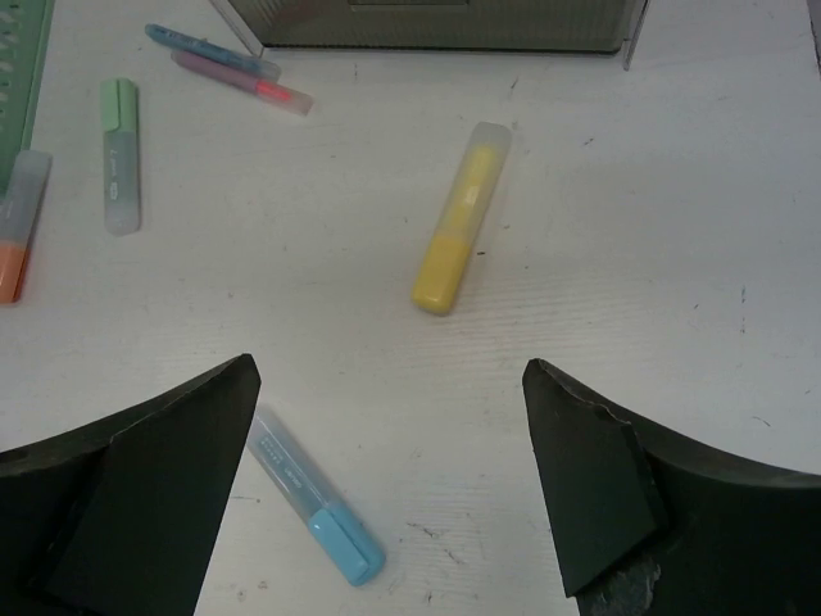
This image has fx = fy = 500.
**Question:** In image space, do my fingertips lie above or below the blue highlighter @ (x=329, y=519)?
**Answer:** above

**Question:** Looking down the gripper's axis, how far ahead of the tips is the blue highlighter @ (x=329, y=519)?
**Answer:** 0.6 cm

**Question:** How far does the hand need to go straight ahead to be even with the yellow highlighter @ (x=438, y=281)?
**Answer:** 11.4 cm

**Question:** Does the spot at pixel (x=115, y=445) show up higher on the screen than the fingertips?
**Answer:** no

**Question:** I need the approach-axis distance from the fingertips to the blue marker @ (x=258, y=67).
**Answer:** 27.3 cm

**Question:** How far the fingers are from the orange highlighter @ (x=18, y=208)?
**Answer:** 37.1 cm

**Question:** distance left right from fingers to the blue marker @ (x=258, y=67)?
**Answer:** 10.2 cm to the left

